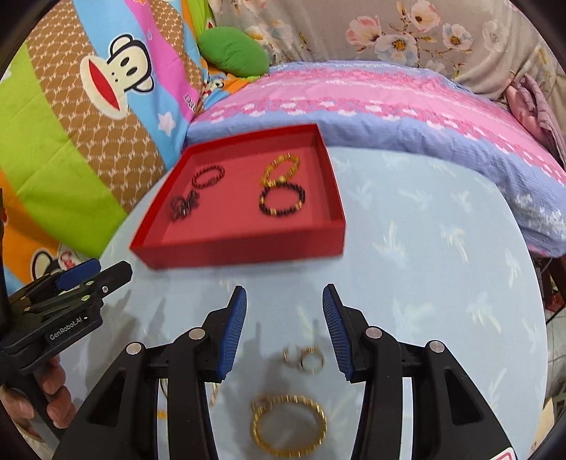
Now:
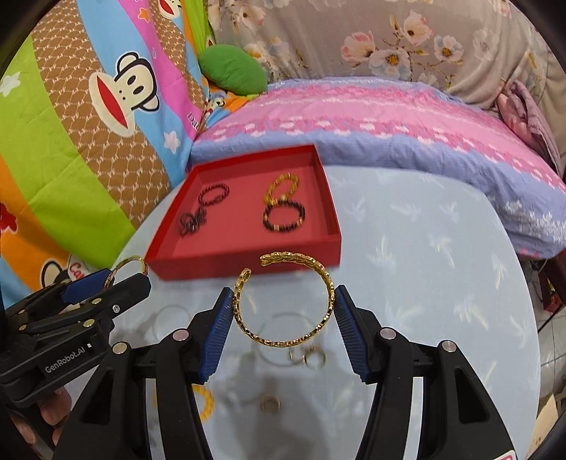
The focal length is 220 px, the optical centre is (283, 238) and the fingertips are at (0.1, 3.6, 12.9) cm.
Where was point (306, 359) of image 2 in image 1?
[303, 360]
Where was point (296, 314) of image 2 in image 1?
[295, 307]
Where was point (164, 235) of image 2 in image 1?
[153, 219]
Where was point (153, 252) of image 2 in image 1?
[140, 238]
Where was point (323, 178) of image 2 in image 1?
[326, 159]
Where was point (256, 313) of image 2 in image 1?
[250, 306]
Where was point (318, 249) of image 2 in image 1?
[319, 236]
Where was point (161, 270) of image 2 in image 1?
[149, 257]
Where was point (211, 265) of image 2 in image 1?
[202, 252]
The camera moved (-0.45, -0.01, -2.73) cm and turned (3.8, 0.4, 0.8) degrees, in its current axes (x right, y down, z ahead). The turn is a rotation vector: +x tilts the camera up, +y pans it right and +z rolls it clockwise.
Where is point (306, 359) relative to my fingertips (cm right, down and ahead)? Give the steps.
Match in image 1: (303, 360)
Lens distortion: large, but it has little effect on this depth
Corrected for the turn = (303, 360) rotated by (-3.8, -0.4, -0.8) degrees = (304, 379)
Parallax in y = 379 - 359 = 20 px
Pixels from centre = 379 - 238 = 141 px
Depth = (focal length * move down - pixels from centre * move ahead) / parallax = (220 * (-0.01) - 141 * (-2.73)) / 20 = (-2.2 - (-384.93)) / 20 = 382.73 / 20 = 19.1 cm
Right of the camera: about 2.2 cm
Down from the camera: about 11.9 cm
Offset = (right, down, depth) - fingertips = (2.2, 11.9, 19.1) - (0.1, 3.6, 12.9) = (2.1, 8.3, 6.2) cm
Between the fingers? no
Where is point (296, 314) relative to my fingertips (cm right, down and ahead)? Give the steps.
Match in image 1: (295, 307)
Lens distortion: small
Corrected for the turn = (295, 307) rotated by (-3.8, -0.4, -0.8) degrees = (295, 323)
Parallax in y = 323 - 314 = 9 px, too small to triangulate
Estimated depth: about 21.6 cm
Right of the camera: about 1.3 cm
Down from the camera: about 7.8 cm
Offset = (right, down, depth) - fingertips = (1.3, 7.8, 21.6) - (0.1, 3.6, 12.9) = (1.2, 4.2, 8.7) cm
Between the fingers? no
